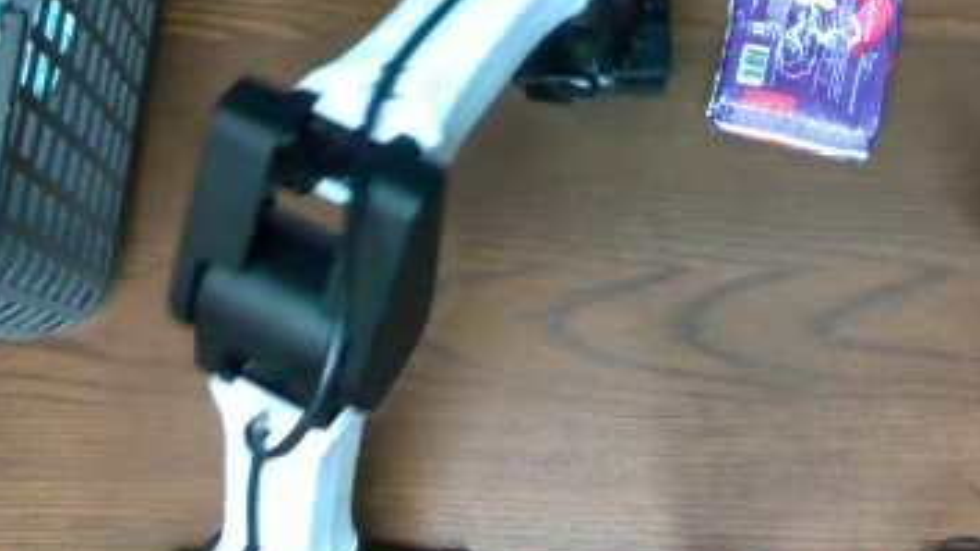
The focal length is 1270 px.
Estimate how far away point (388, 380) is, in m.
0.541
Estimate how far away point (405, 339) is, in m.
0.537
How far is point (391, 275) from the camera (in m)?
0.478
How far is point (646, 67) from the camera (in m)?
0.780
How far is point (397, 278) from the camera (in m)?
0.486
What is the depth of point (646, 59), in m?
0.782
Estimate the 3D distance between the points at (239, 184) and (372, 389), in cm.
10.3
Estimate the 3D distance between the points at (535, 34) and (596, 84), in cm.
18.9
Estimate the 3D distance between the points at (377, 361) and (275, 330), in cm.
4.2
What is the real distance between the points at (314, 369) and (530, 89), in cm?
33.4
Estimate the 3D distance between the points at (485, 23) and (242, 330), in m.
0.161
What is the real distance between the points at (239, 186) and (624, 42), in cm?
32.7
